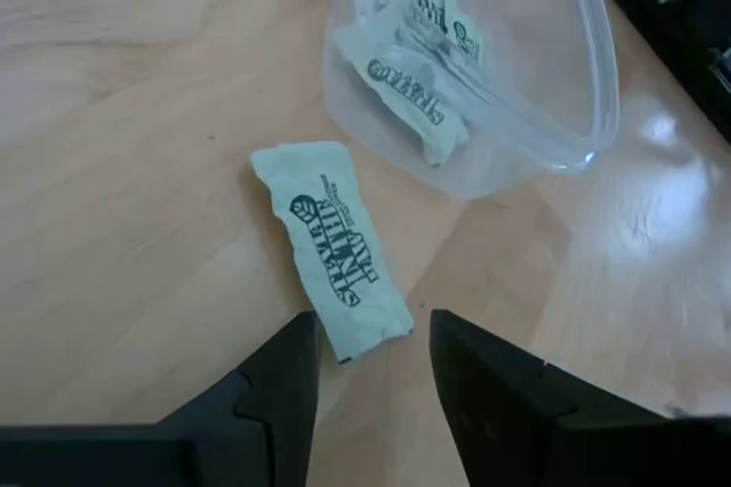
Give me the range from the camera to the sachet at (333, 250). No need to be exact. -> 11 cm
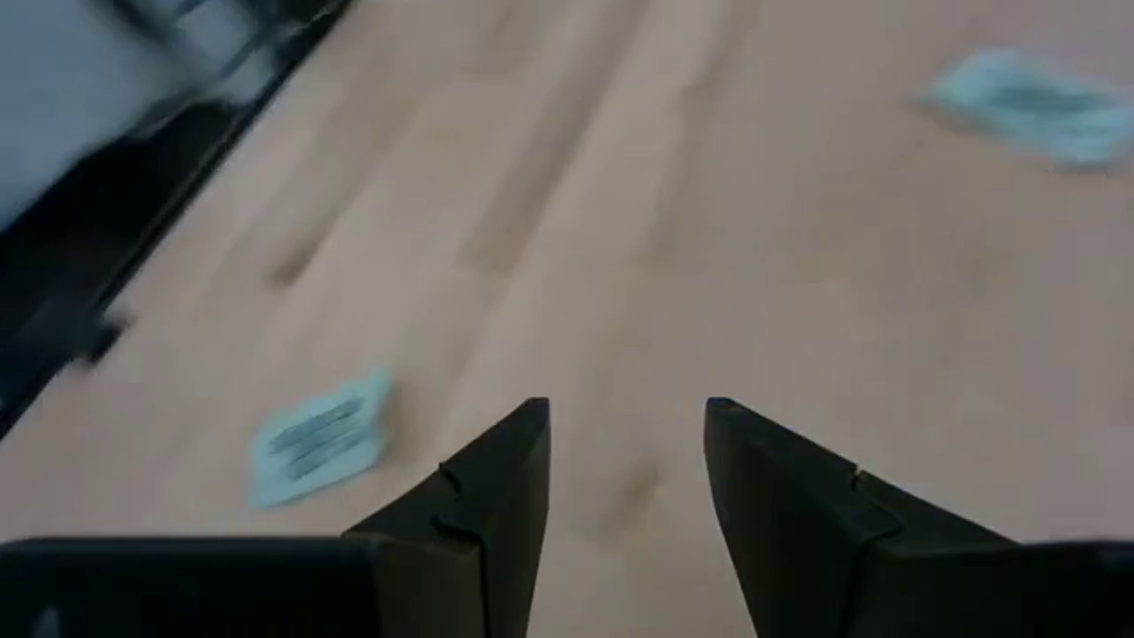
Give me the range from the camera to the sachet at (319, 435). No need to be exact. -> 20 cm
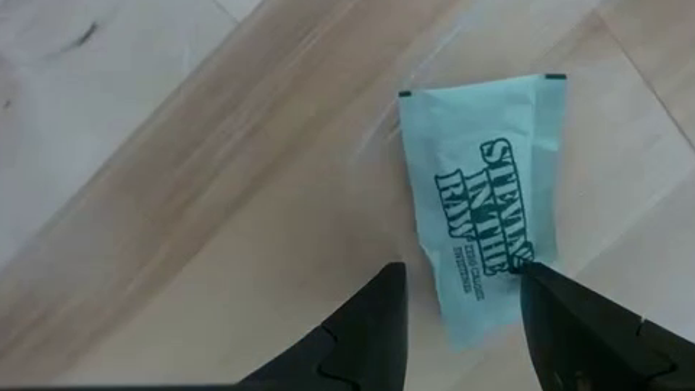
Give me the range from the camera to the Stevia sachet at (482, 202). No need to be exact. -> 10 cm
